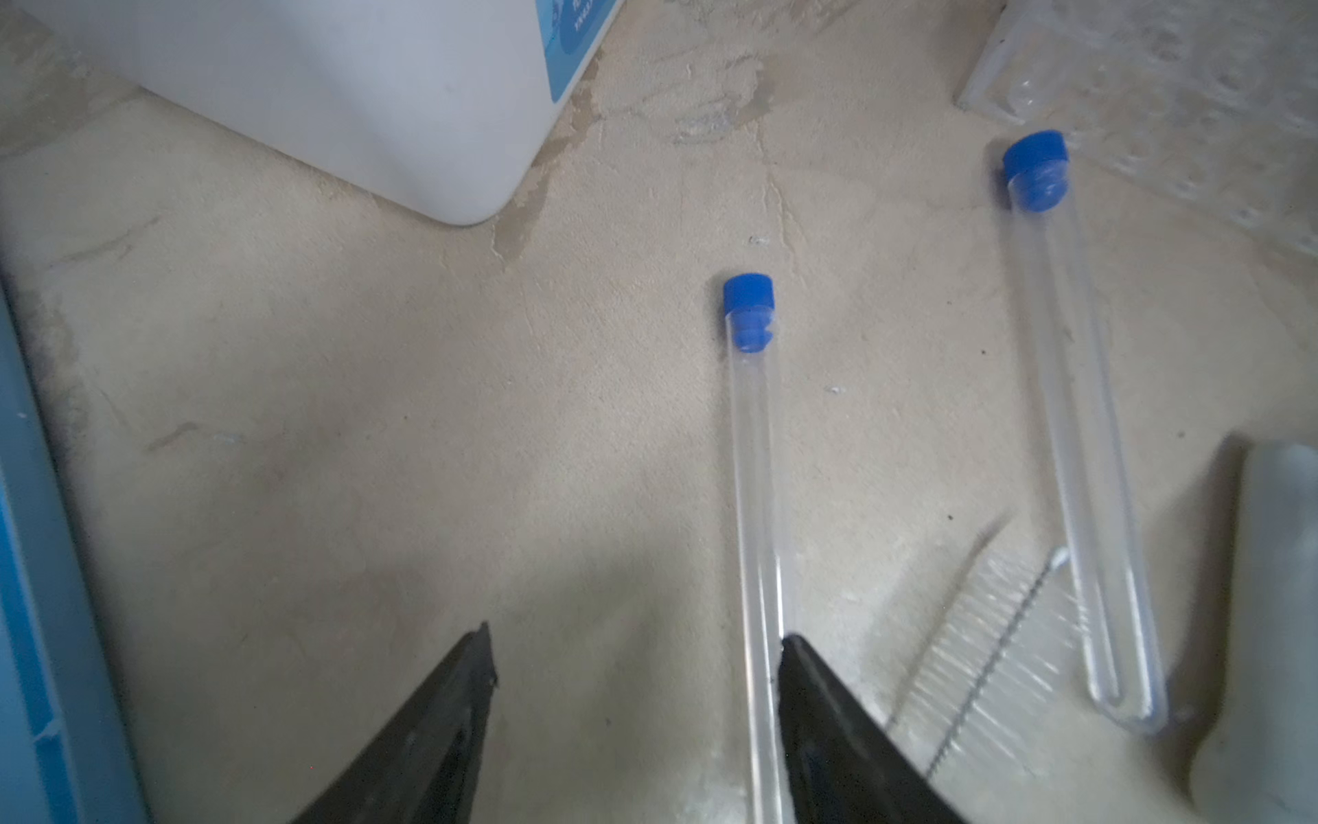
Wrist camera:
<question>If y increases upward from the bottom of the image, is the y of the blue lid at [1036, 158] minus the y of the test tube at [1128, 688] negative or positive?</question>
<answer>Positive.</answer>
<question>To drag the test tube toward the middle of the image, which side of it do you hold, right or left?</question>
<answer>Left.</answer>
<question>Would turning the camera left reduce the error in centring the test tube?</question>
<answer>No.</answer>
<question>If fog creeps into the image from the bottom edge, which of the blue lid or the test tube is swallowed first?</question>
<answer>The test tube.</answer>
